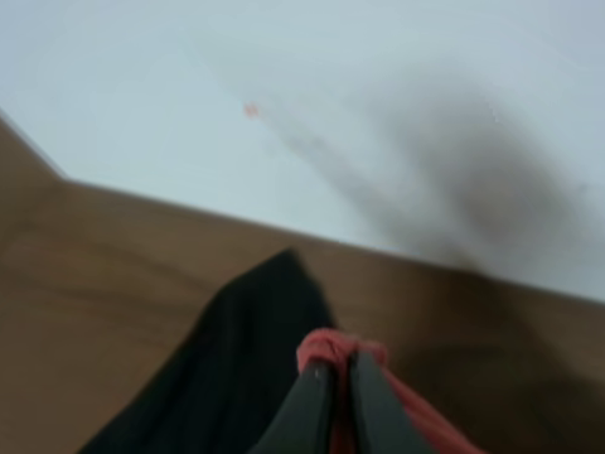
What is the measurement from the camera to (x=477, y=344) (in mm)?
348

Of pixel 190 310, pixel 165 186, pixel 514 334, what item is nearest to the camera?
pixel 514 334

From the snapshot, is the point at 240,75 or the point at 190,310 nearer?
the point at 240,75

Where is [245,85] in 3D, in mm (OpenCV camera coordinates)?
(-42, -106, 311)

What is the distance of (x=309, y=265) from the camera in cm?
43.2

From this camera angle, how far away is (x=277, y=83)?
29.6 cm

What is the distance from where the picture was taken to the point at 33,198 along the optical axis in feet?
1.831

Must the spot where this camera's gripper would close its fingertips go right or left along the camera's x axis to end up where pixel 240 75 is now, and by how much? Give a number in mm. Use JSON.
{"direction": "left", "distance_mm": 53}

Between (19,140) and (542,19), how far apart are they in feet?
1.871

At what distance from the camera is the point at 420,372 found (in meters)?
0.345

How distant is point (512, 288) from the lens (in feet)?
1.211

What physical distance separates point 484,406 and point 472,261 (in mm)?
126

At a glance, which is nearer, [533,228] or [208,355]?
[533,228]

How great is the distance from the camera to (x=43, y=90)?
1.416 ft

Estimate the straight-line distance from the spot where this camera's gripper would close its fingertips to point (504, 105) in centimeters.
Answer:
20.8

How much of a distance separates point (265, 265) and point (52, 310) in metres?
0.239

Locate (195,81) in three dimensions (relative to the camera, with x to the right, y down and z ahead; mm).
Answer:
(-82, -114, 330)

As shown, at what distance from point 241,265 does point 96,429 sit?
195mm

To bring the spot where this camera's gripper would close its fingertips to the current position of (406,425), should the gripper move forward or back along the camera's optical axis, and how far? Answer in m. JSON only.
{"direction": "back", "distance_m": 0.033}

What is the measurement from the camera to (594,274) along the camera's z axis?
1.036 feet

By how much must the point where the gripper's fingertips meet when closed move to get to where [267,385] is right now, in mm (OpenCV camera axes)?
(-37, 101, 258)

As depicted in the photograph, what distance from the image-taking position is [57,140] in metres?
0.511

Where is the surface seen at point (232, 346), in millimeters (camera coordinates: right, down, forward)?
(-62, 107, 376)

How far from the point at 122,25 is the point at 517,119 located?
286 mm

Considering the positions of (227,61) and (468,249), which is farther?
(468,249)

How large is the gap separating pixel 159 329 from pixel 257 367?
0.122 meters

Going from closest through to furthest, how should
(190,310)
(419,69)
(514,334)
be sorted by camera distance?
(419,69) < (514,334) < (190,310)
